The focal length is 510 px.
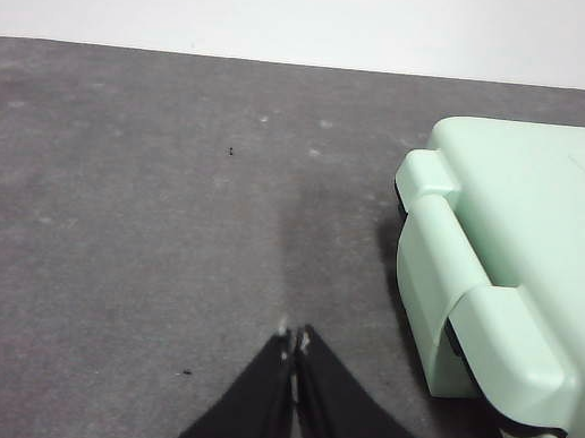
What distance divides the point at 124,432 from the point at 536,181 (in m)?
0.234

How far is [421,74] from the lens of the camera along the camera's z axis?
0.709 metres

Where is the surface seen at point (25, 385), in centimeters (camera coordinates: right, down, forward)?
(-12.2, 7.6, 23.8)

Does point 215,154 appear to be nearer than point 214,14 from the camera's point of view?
Yes

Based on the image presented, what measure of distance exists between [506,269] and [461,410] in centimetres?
7.7

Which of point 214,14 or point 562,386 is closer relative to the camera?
point 562,386

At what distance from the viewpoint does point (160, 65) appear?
640 millimetres

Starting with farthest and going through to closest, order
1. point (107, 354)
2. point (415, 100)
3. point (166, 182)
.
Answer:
point (415, 100), point (166, 182), point (107, 354)

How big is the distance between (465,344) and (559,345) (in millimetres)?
34

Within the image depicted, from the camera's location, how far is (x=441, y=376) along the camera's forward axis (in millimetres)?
246

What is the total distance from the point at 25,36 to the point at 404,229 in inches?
23.58

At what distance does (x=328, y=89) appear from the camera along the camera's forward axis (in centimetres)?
62.2

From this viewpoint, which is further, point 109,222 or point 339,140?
point 339,140

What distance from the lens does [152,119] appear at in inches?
19.62

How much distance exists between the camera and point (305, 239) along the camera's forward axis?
357 millimetres

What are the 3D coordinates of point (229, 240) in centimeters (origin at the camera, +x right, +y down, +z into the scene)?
(-4.2, 1.5, 34.7)

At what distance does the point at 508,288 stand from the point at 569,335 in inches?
1.28

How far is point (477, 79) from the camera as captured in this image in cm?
71.5

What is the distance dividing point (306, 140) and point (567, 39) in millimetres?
432

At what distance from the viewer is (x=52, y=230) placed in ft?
1.104

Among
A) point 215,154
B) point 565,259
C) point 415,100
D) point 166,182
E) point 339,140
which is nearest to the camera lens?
point 565,259

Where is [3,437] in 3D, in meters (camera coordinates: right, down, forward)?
(-0.120, 0.091, 0.215)

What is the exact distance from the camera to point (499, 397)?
18.2 cm
